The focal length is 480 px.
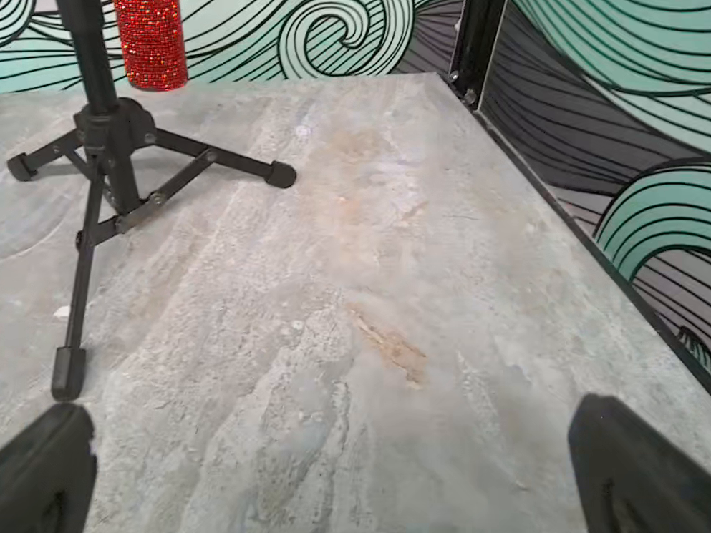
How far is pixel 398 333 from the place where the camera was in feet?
0.929

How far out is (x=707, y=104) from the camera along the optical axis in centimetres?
30.5

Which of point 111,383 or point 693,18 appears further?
point 693,18

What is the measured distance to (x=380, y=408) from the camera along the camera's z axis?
0.808 ft

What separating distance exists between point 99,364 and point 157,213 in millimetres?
122

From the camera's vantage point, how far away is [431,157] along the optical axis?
1.469ft

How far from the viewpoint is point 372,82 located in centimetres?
52.5

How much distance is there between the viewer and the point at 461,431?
24.4cm

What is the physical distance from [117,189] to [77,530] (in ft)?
0.756

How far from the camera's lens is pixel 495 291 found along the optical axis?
32.7cm

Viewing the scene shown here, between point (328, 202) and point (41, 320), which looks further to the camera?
point (328, 202)

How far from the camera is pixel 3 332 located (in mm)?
242

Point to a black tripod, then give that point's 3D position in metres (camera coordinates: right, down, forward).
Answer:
(103, 147), at (-0.147, -0.065, 0.265)

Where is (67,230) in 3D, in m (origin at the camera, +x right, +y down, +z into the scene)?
(-0.191, -0.022, 0.304)

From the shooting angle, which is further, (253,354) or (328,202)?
(328,202)

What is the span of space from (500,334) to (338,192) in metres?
0.160

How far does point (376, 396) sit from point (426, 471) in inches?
1.56

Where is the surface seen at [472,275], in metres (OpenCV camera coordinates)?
(0.078, 0.004, 0.336)
